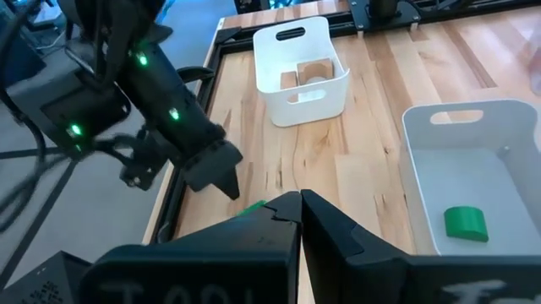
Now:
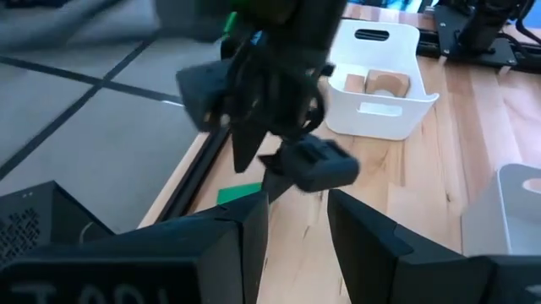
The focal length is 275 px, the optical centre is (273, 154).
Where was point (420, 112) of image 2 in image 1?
[342, 88]
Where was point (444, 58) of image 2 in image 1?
[361, 32]
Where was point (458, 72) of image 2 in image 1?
[376, 40]
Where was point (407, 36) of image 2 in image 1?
[319, 26]
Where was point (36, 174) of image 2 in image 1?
[46, 252]
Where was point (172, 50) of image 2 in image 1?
hidden
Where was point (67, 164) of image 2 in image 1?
[72, 233]
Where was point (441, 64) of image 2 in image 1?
[360, 38]
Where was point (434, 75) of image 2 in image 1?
[356, 50]
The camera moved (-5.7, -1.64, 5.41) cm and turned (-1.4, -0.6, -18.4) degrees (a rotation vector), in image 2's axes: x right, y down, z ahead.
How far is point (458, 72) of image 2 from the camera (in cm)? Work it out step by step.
In image 1: (376, 40)
Lens distortion: small
With the camera's turn undone = (376, 40) rotated by (1.4, 0.6, 18.4) degrees = (412, 71)
Parallax in x = 412 − 458 = -46 px
Pixels from centre = 412 − 273 = 139 px
Depth = (focal length × move right − pixels from centre × move ahead) / parallax = (275 × (-5.7) − 139 × 5.41) / (-46) = (-1567.5 − 751.99) / (-46) = -2319.49 / (-46) = 50.4 cm
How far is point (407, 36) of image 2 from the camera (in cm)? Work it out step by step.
In image 1: (319, 26)
Lens distortion: small
With the camera's turn undone = (319, 26) rotated by (1.4, 0.6, 18.4) degrees = (362, 39)
Parallax in x = 362 − 407 = -45 px
Pixels from centre = 362 − 273 = 89 px
Depth = (focal length × move right − pixels from centre × move ahead) / parallax = (275 × (-5.7) − 89 × 5.41) / (-45) = (-1567.5 − 481.49) / (-45) = -2048.99 / (-45) = 45.5 cm
